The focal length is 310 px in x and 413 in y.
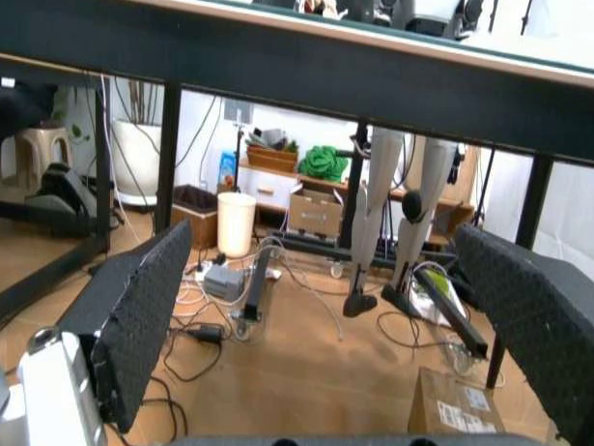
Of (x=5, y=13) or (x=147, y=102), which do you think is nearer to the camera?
(x=5, y=13)

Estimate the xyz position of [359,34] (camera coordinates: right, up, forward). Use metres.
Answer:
(0.047, 0.105, 0.233)

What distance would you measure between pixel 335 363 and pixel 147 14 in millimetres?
1269

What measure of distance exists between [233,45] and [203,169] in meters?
2.64

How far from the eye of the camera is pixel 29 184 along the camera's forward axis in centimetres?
197.3

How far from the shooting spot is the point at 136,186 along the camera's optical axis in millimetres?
2331

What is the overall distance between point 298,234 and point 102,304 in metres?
2.20

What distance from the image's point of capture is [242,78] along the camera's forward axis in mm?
250

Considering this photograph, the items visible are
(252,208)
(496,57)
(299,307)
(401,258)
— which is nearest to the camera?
(496,57)

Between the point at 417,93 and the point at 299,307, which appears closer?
the point at 417,93

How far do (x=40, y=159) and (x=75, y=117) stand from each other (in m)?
0.72

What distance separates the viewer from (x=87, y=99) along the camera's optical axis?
8.063 feet

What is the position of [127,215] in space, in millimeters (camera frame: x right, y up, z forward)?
(-1248, 42, 2286)

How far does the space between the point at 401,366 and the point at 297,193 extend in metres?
1.16

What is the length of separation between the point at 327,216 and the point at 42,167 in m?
1.86

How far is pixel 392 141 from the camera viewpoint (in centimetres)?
107.4

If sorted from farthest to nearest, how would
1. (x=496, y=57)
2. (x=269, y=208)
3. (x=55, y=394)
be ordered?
(x=269, y=208) > (x=496, y=57) > (x=55, y=394)

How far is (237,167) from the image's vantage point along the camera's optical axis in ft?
7.28

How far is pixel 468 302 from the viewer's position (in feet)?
6.75

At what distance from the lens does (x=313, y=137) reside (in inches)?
105.15

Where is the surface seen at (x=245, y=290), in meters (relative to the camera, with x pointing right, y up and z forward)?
(-0.257, -0.257, 1.582)

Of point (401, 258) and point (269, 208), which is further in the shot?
point (269, 208)

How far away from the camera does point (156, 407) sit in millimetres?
979
